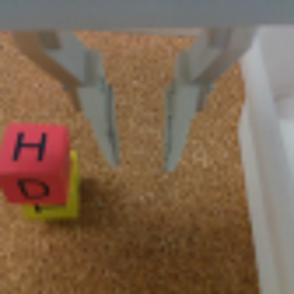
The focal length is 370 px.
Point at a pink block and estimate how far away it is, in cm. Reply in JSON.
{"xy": [33, 159], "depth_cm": 20.1}
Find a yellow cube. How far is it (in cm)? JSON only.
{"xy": [71, 211], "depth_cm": 24.8}
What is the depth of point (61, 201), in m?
0.221
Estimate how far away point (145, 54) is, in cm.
37.0
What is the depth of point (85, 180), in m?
0.275
